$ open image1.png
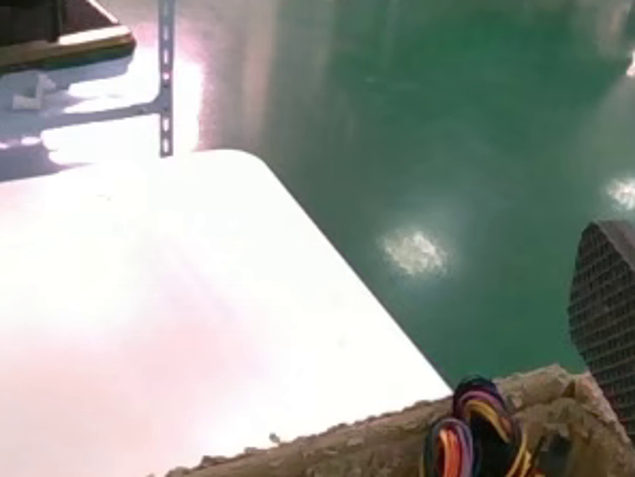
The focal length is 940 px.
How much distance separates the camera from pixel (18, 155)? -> 5.9 feet.
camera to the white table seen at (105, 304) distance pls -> 3.0 feet.
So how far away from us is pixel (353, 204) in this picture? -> 7.3 feet.
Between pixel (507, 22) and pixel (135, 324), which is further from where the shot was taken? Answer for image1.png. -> Pixel (507, 22).
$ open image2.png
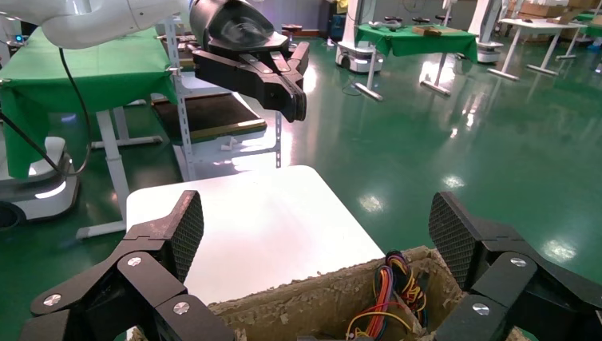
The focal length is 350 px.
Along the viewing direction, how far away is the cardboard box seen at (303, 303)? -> 1.4 feet.
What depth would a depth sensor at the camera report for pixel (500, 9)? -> 14.6 feet.
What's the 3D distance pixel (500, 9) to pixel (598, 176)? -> 9.6 feet.
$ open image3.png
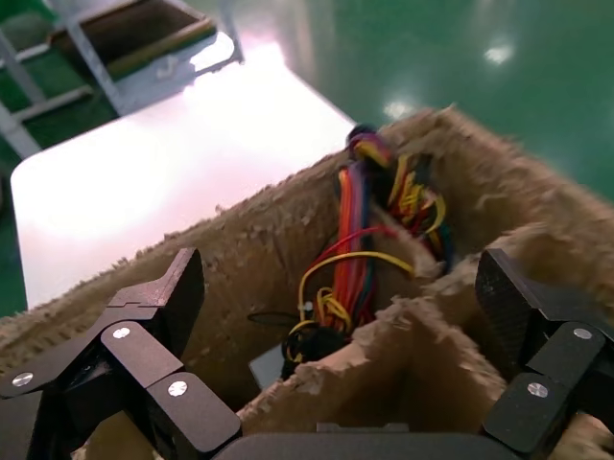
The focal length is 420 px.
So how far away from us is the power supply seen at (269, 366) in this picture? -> 1.0 feet.
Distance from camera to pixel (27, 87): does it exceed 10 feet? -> No.
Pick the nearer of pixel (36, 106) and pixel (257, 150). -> Pixel (257, 150).
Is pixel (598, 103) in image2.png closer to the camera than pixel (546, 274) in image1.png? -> No.
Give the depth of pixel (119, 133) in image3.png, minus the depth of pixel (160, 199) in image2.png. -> -0.5 feet.
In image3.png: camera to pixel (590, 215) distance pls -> 0.7 feet.
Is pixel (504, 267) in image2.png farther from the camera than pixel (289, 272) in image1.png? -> No.
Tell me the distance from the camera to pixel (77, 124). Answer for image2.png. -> 8.9 feet.
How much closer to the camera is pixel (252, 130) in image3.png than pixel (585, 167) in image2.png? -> 5.7 feet.
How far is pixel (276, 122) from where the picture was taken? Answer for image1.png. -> 8.2 feet.
